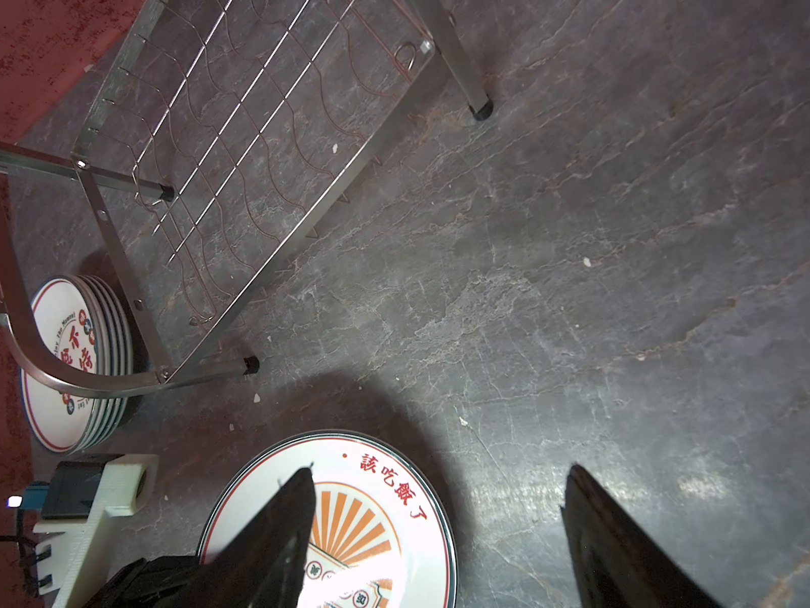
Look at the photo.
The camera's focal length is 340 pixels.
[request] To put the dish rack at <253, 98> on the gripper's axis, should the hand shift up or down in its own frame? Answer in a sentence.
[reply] In the gripper frame, pointing straight at the dish rack at <253, 98> requires the gripper to move up.
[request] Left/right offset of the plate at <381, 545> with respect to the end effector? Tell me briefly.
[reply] Best guess: 0.042 metres to the left.
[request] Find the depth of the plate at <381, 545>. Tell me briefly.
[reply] 0.261 metres from the camera.
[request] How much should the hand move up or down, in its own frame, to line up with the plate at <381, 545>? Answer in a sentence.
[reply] The TCP, moving up or down in gripper coordinates to center on the plate at <381, 545>, needs to go 0.187 metres down.
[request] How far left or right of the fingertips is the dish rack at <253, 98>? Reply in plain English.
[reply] 0.191 metres to the left to line up with the dish rack at <253, 98>.
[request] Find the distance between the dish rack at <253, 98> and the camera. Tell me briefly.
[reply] Looks like 0.354 metres.
